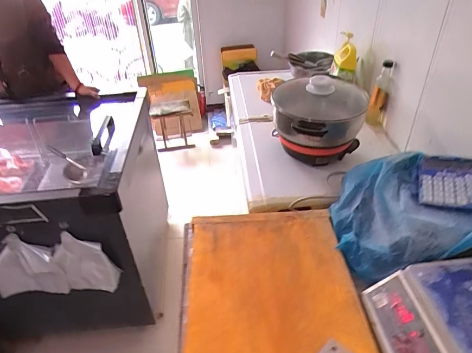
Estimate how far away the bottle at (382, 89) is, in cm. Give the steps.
Opposite edges: (388, 59), (373, 127)
True span: about 24.9 cm
Span in pixels = sqrt((388 - 373)^2 + (127 - 59)^2) = 70 px
Focal length: about 350 px
Depth = focal length * true span / span in pixels = 350 * 24.9 / 70 = 124.5 cm
